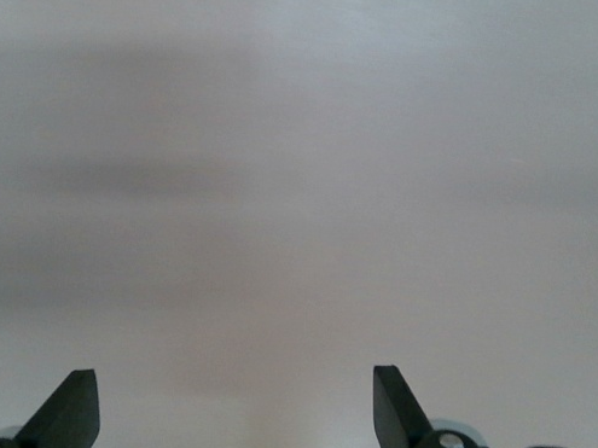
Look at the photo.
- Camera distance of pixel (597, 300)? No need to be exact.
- 56 cm.
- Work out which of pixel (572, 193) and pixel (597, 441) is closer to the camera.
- Pixel (572, 193).
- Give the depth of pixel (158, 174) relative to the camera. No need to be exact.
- 45 cm.
